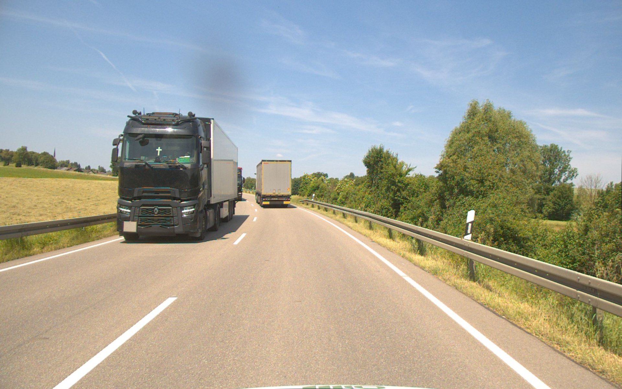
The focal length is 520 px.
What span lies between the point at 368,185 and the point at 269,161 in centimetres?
846

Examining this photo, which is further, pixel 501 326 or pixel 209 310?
pixel 209 310

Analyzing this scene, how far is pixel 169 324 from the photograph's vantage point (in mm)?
6063

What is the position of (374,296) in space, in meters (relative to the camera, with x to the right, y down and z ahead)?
(0.87, 1.51, 7.86)

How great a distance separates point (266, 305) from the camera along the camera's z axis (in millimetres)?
7232

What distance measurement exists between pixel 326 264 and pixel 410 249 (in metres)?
3.30

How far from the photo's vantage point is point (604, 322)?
18.3 ft

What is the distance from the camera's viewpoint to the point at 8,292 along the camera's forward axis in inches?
317

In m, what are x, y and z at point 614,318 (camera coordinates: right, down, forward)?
(3.28, 1.33, 5.76)

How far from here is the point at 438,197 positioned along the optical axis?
96.0ft

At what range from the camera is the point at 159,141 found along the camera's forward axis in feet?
55.9

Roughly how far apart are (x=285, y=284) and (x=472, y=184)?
18.1m

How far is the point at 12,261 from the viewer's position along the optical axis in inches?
451

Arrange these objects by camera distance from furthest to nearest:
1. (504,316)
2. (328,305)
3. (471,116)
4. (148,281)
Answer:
(471,116)
(148,281)
(328,305)
(504,316)

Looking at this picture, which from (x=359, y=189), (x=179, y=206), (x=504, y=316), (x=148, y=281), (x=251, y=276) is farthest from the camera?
(x=359, y=189)

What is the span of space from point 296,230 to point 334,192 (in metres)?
38.8

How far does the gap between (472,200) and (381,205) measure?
15.5 metres

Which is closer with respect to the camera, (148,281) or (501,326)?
(501,326)

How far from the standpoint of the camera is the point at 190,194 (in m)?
16.6

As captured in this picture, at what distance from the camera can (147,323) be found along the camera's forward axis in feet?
20.3

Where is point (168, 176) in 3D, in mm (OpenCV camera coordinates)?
(-4702, -448, 16650)

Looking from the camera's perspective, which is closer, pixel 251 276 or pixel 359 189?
pixel 251 276

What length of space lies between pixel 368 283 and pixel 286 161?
35372mm
